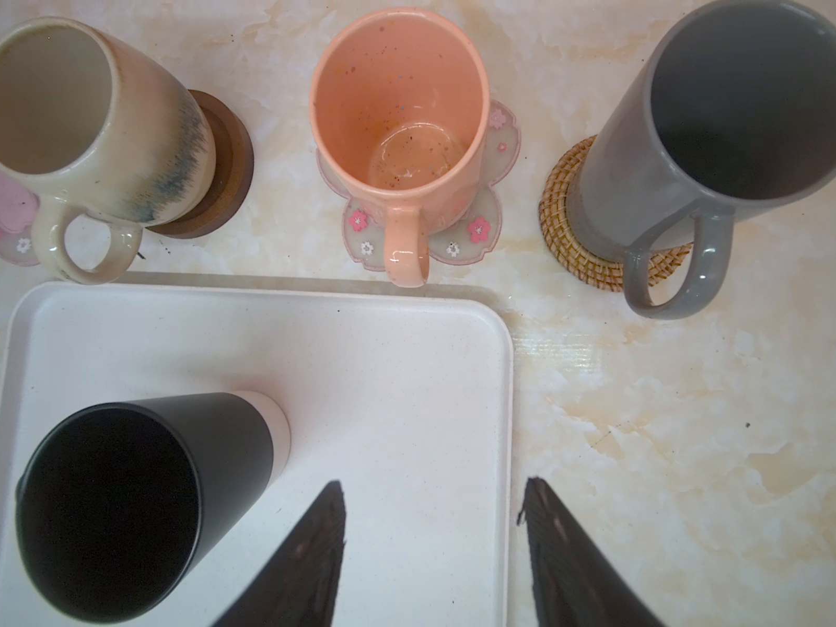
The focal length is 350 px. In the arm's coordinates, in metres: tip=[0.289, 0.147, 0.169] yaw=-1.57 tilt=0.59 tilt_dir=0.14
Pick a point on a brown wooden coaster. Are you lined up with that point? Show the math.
Brown wooden coaster: pixel (601, 273)
Going straight down, the gripper lands at: (450, 404)
Error right in the image ≈ 0.106 m
Error up in the image ≈ 0.084 m
Image right, in the arm's axes = (cos(yaw), sin(yaw)) = (cos(-1.57), sin(-1.57)) = (0.001, -1.000)
Image up, in the arm's axes = (-sin(yaw), cos(yaw)) = (1.000, 0.001)
Move = error right * image right + error up * image up = 0.106 * (0.001, -1.000) + 0.084 * (1.000, 0.001) = (0.084, -0.106) m
Goal = tip + move = (0.289, 0.147) + (0.084, -0.106) = (0.373, 0.041) m
Length of the move = sqrt(0.084^2 + (-0.106)^2) = 0.135 m
Lined up (within 0.02 m)? 0.135 >= 0.02, so no
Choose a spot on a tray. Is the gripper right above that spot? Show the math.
Tray: pixel (385, 375)
Going straight down, the gripper lands at: (450, 404)
Error right in the image ≈ -0.047 m
Error up in the image ≈ 0.018 m
Image right, in the arm's axes = (cos(yaw), sin(yaw)) = (cos(-1.57), sin(-1.57)) = (0.001, -1.000)
Image up, in the arm's axes = (-sin(yaw), cos(yaw)) = (1.000, 0.001)
Move = error right * image right + error up * image up = -0.047 * (0.001, -1.000) + 0.018 * (1.000, 0.001) = (0.018, 0.047) m
Goal = tip + move = (0.289, 0.147) + (0.018, 0.047) = (0.307, 0.194) m
Length of the move = sqrt(0.018^2 + 0.047^2) = 0.050 m
Lined up (within 0.02 m)? 0.050 >= 0.02, so no
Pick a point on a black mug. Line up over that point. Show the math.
Black mug: pixel (144, 475)
Going straight down, the gripper lands at: (450, 404)
Error right in the image ≈ -0.180 m
Error up in the image ≈ -0.033 m
Image right, in the arm's axes = (cos(yaw), sin(yaw)) = (cos(-1.57), sin(-1.57)) = (0.001, -1.000)
Image up, in the arm's axes = (-sin(yaw), cos(yaw)) = (1.000, 0.001)
Move = error right * image right + error up * image up = -0.180 * (0.001, -1.000) + (-0.033) * (1.000, 0.001) = (-0.033, 0.180) m
Goal = tip + move = (0.289, 0.147) + (-0.033, 0.180) = (0.256, 0.327) m
Length of the move = sqrt((-0.033)^2 + 0.180^2) = 0.183 m
Lined up already (within 0.02 m)? 0.183 >= 0.02, so no
